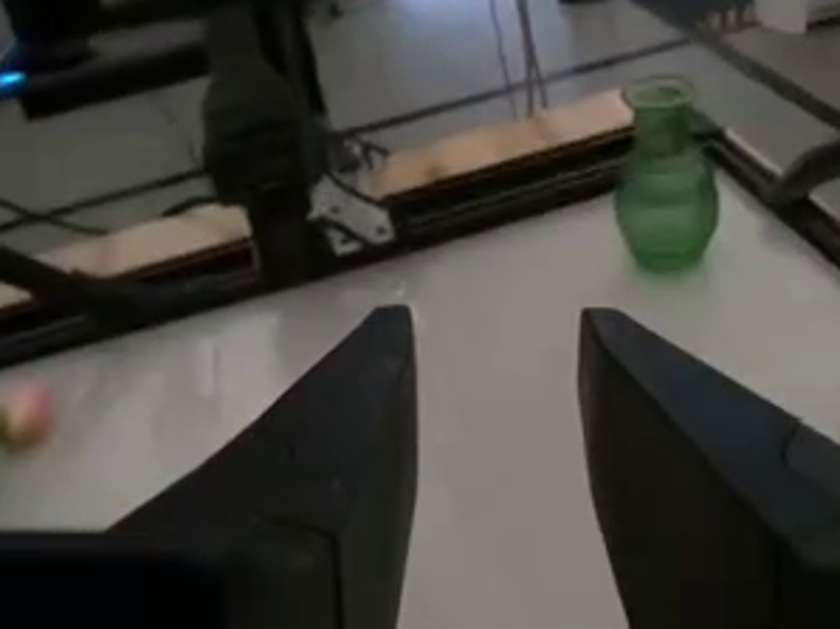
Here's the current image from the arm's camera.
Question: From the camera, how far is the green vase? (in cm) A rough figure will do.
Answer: 63

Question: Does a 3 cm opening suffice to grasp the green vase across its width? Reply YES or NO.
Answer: NO

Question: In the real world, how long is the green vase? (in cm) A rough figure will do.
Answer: 14

